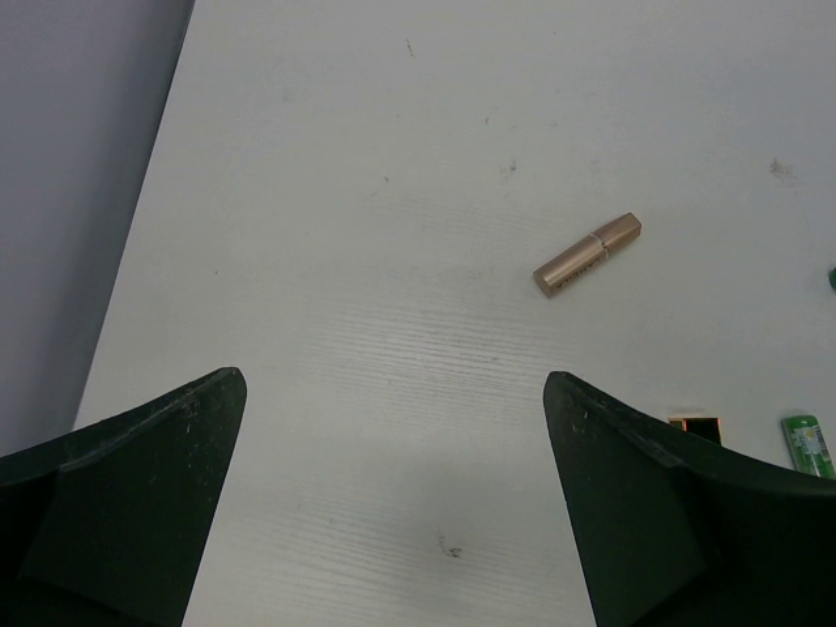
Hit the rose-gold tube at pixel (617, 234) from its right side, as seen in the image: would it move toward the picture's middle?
yes

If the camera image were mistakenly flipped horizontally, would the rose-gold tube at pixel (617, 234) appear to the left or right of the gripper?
left

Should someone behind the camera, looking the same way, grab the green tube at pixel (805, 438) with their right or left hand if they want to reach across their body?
left

